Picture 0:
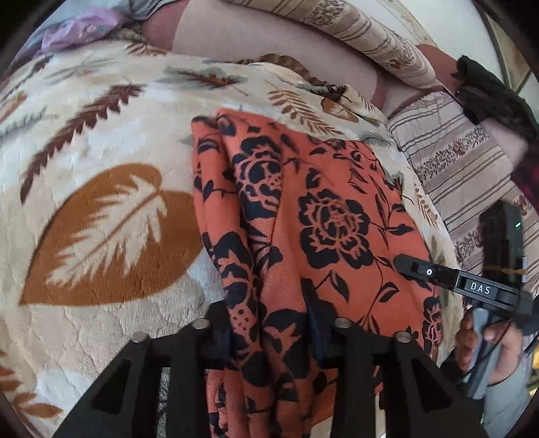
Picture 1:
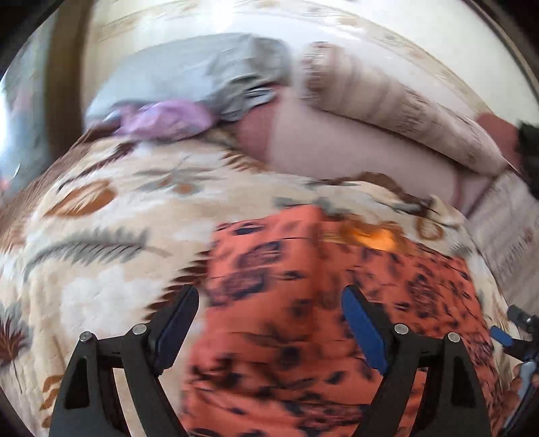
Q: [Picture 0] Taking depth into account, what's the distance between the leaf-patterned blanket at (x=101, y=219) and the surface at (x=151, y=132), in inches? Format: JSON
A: {"result_in": 4.3}
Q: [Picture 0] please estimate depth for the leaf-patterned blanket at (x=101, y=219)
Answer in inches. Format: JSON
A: {"result_in": 4.6}
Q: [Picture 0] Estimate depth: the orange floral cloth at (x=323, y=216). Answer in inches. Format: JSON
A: {"result_in": 5.6}
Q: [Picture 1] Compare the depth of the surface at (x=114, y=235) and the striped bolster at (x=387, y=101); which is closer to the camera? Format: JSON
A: {"result": "surface at (x=114, y=235)"}
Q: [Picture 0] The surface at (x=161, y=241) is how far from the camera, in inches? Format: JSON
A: {"result_in": 5.1}
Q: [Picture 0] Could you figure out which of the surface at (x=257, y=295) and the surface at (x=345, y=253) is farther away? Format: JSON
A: {"result": "surface at (x=345, y=253)"}
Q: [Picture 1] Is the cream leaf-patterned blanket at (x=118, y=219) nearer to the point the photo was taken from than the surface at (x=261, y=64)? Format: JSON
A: {"result": true}
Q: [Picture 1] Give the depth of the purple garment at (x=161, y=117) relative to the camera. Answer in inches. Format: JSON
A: {"result_in": 14.9}
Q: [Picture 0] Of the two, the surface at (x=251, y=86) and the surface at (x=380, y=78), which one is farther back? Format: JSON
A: {"result": "surface at (x=380, y=78)"}
